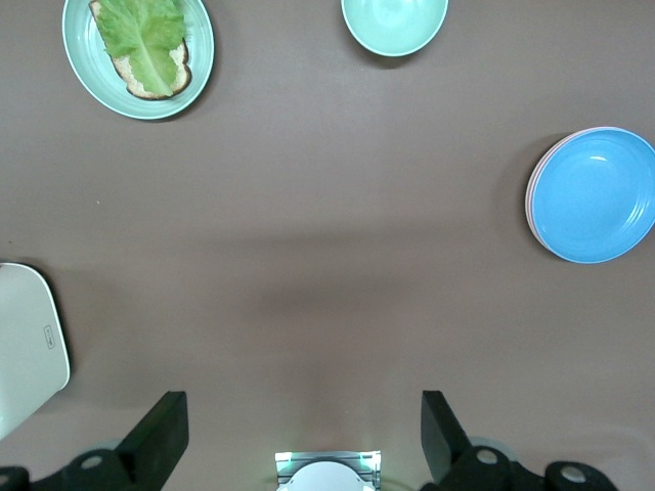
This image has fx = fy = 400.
farther one between pixel <311, 60> and pixel <374, 409> ... pixel <374, 409>
pixel <214, 286> distance from viewpoint ... 25.3 inches
pixel <205, 282> z distance from camera ... 25.2 inches
camera range to pixel <470, 96> ... 22.4 inches
depth of pixel <593, 408> ... 28.0 inches
pixel <133, 308> z distance from camera ... 25.7 inches
